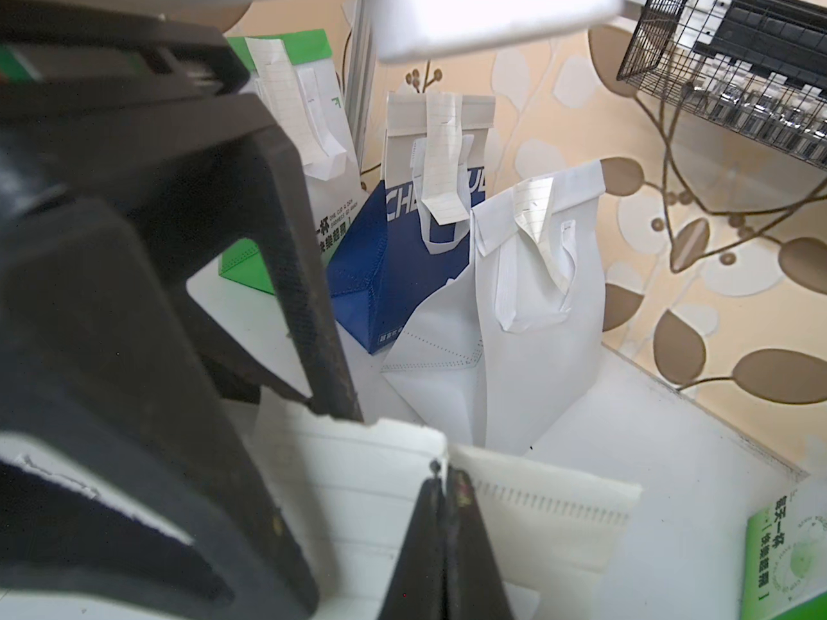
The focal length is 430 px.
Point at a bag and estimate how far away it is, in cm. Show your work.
Location: (399, 255)
Opposite edges: (366, 350), (458, 94)
Apparent span = sqrt((458 - 366)^2 + (350 - 94)^2) = 272 px
True span ≈ 28.5 cm
Depth = focal length * true span / apparent span = 430 * 28.5 / 272 = 45.1 cm
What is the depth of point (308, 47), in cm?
53.6
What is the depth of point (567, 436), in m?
0.48
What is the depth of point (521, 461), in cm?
9.7
